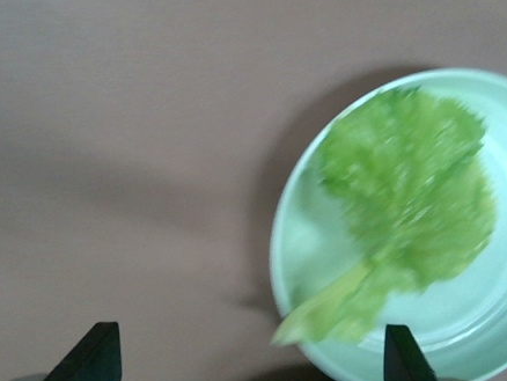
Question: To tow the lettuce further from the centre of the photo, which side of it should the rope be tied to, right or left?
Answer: right

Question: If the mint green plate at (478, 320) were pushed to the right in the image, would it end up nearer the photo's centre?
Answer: no

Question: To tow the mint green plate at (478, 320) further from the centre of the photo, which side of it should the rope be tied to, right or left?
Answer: right

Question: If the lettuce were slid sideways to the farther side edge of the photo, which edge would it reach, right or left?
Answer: left

